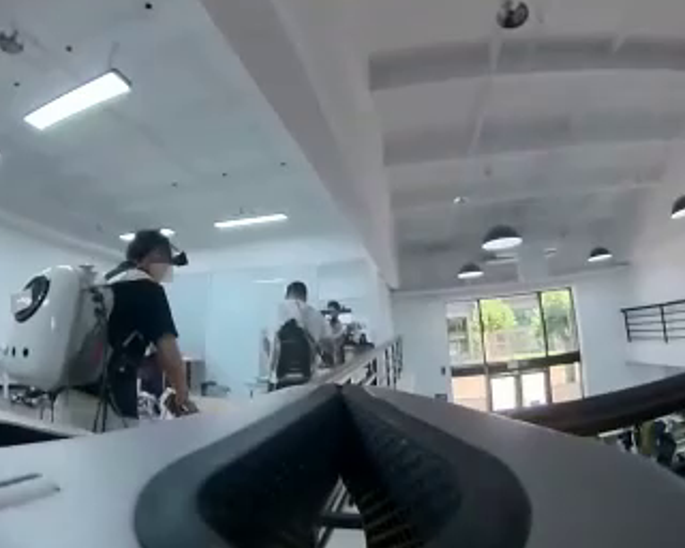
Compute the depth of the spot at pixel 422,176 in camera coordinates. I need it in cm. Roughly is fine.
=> Estimated at 477 cm.
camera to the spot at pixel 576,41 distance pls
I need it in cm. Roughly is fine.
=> Roughly 230 cm.
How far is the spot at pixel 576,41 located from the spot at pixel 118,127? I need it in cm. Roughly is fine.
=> Around 530 cm.
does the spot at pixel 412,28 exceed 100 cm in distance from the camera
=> Yep.
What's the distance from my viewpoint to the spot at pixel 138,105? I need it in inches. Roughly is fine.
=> The depth is 117 in.
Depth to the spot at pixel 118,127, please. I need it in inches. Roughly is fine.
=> 129 in or so.
